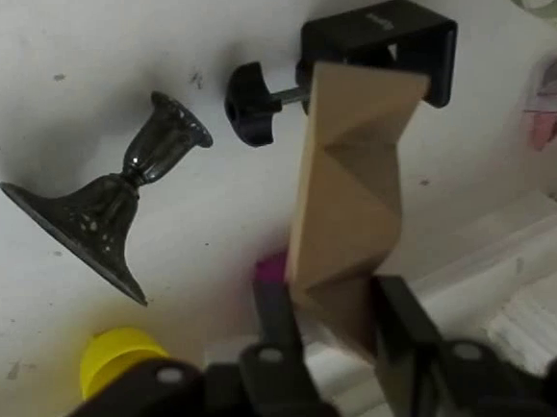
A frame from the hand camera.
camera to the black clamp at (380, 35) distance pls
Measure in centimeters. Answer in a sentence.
Its depth is about 38.4 centimeters.
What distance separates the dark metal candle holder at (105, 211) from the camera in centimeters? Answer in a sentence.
The dark metal candle holder at (105, 211) sits about 34.6 centimeters away.
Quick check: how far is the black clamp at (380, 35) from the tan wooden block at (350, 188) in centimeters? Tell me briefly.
Straight line: 24.4 centimeters.
